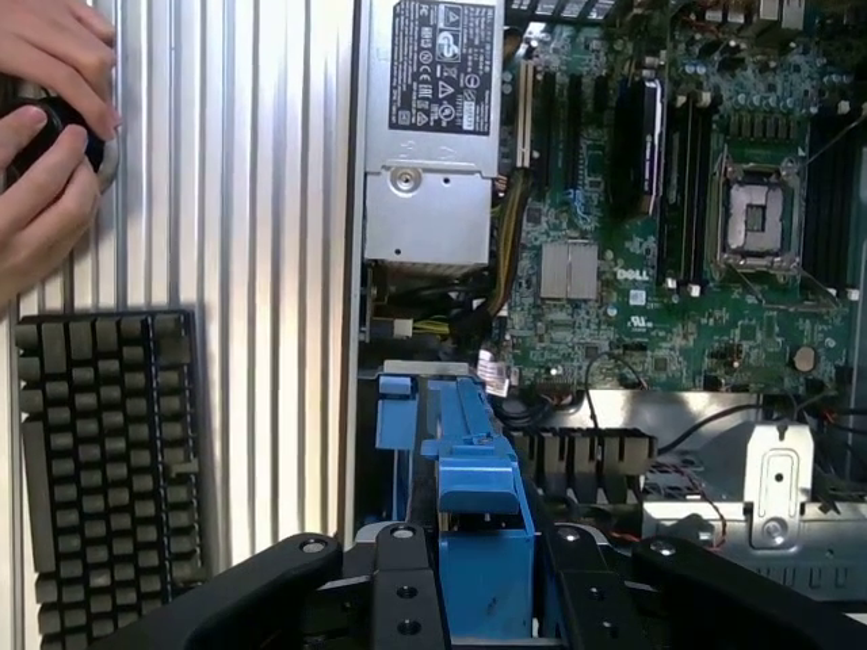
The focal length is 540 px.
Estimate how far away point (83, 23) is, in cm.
37.9
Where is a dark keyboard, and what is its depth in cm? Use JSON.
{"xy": [110, 462], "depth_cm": 39.5}
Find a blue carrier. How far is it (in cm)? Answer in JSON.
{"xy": [481, 494], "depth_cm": 11.8}
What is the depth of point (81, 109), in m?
0.372
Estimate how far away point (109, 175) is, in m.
0.411
